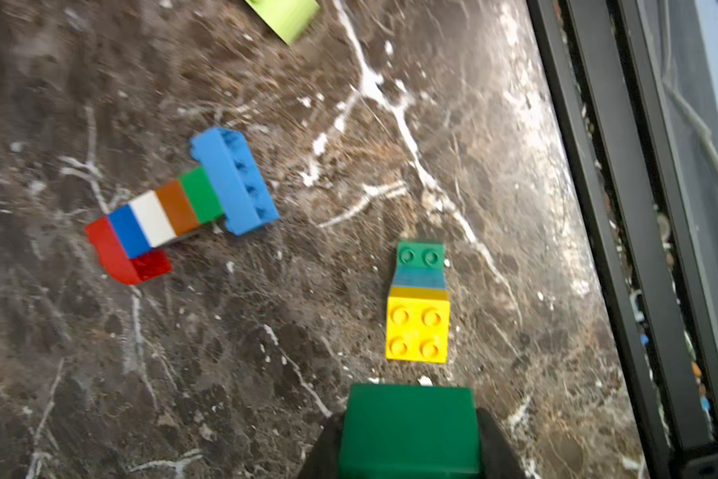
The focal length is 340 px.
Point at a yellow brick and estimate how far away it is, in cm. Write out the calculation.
Position in the image: (418, 327)
Edge pixels: (387, 322), (448, 326)
Span in pixels = sqrt((448 - 387)^2 + (326 - 322)^2) = 61 px
Actual span ≈ 3.2 cm
Depth = focal length * actual span / span in pixels = 340 * 3.2 / 61 = 17.8 cm
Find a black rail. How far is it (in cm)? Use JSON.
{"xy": [621, 253], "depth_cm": 24.2}
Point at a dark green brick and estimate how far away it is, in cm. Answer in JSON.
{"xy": [410, 442], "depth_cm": 7.7}
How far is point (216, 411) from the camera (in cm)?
27.9
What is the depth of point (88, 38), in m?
0.241
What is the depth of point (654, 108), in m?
0.221
